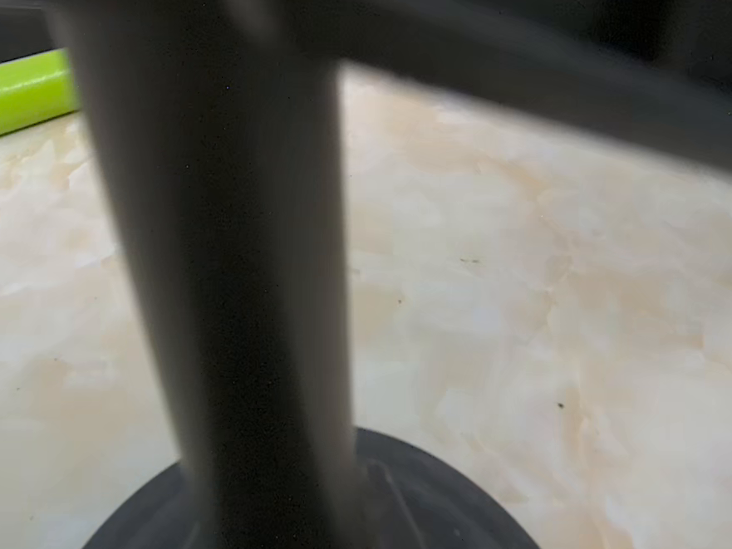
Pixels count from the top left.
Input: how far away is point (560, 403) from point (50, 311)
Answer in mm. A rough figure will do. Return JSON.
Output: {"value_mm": 163}
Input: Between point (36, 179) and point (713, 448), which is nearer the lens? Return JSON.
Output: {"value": "point (713, 448)"}
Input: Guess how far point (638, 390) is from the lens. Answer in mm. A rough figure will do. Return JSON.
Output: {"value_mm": 182}
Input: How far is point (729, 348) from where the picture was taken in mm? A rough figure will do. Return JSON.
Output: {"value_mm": 197}
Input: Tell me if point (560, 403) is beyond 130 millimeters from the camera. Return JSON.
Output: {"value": true}
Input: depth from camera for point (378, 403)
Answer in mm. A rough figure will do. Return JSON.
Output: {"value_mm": 170}
